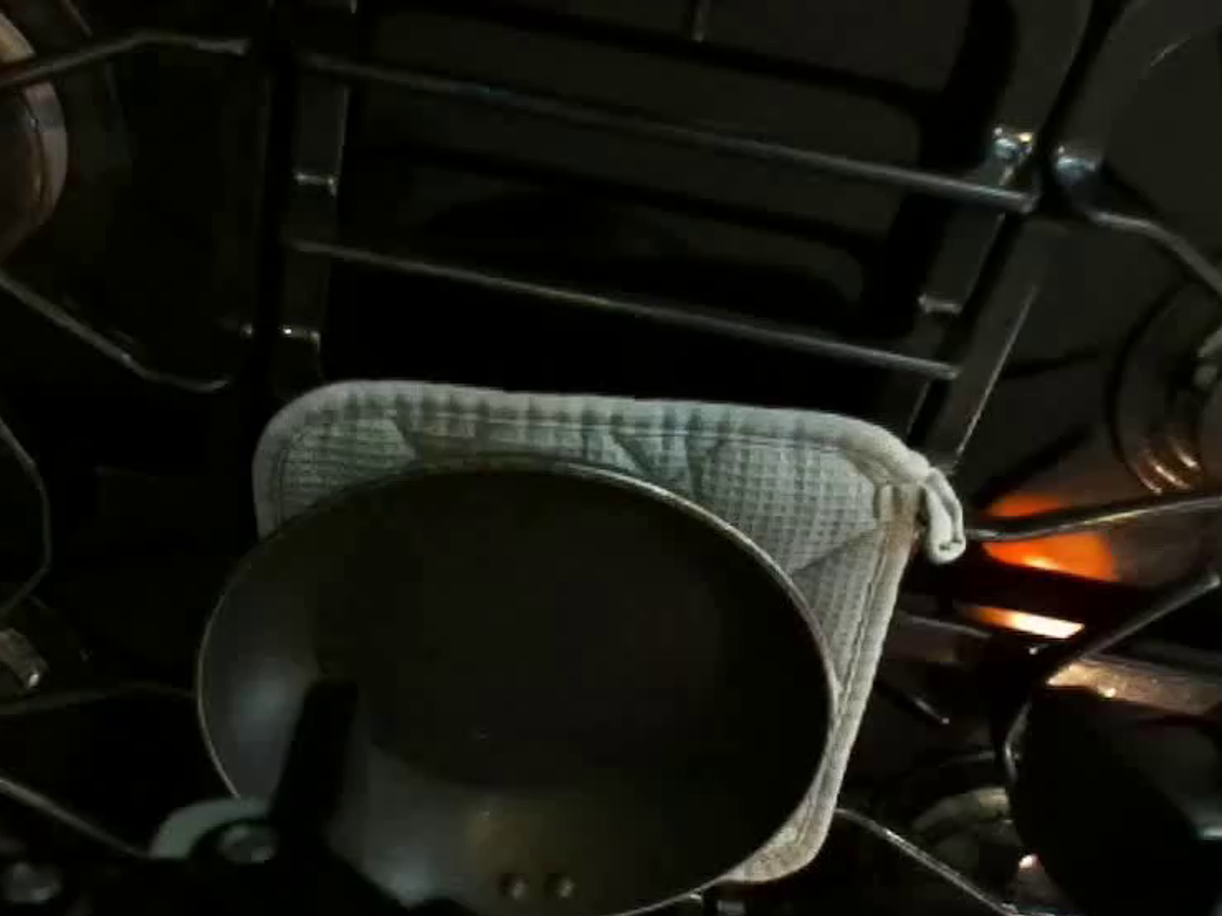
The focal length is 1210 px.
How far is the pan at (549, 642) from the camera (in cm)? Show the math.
Physical size ≈ 18.9 cm
Edge pixels: (216, 609), (818, 765)
Size in the image = √((818 - 216)² + (765 - 609)²) = 622 px
Distance = focal length × physical size / size in the image = 1210 × 18.9 / 622 = 36.8 cm
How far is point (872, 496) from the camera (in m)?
0.356
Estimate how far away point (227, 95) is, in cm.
35.2
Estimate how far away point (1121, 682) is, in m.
0.422
